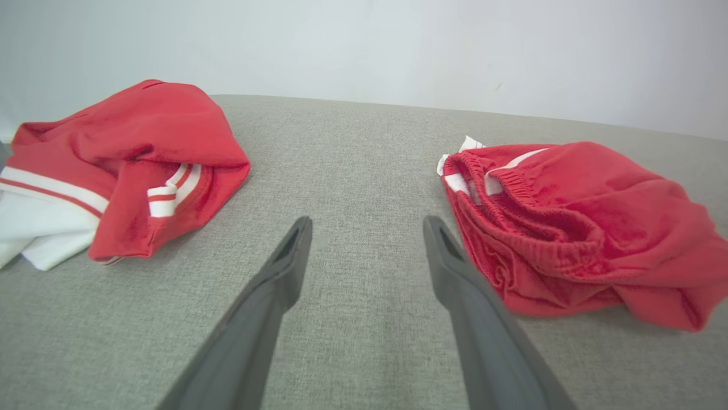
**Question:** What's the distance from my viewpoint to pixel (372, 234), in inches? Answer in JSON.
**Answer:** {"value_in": 8.0}

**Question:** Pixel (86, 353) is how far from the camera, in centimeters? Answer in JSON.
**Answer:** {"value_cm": 14.2}

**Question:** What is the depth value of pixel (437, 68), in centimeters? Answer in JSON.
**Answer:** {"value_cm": 55.5}

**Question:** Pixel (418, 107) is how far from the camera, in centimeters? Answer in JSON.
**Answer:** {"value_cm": 40.5}

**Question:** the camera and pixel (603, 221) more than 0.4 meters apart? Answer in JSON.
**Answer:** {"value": false}

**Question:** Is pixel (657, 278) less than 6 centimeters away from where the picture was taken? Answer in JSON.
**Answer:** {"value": false}

